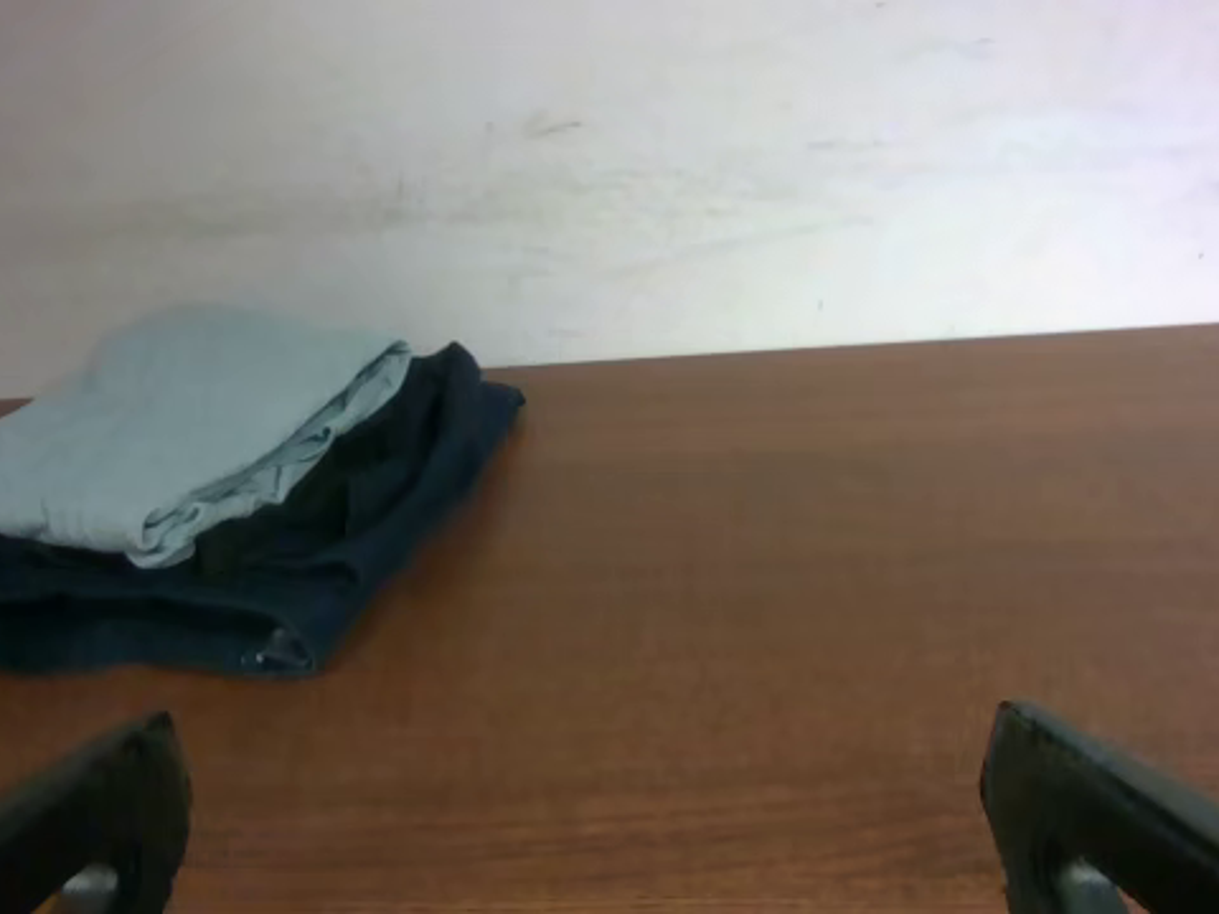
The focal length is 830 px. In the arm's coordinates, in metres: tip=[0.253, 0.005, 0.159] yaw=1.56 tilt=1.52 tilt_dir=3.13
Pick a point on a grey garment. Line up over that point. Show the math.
Grey garment: at (158, 417)
Spot straight below the gripper: below the image
Gap right in the image ≈ -0.234 m
Gap up in the image ≈ 0.322 m
Image right, in the arm's axes = (cos(yaw), sin(yaw)) = (cos(1.56), sin(1.56)) = (0.011, 1.000)
Image up, in the arm's axes = (-sin(yaw), cos(yaw)) = (-1.000, 0.011)
Move = gap right * image right + gap up * image up = -0.234 * (0.011, 1.000) + 0.322 * (-1.000, 0.011) = (-0.325, -0.230) m
New position = tip + move = (0.253, 0.005) + (-0.325, -0.230) = (-0.072, -0.225) m
Distance to move = sqrt((-0.325)^2 + (-0.230)^2) = 0.398 m
Lined up before the move (within 0.02 m)? 0.398 >= 0.02, so no
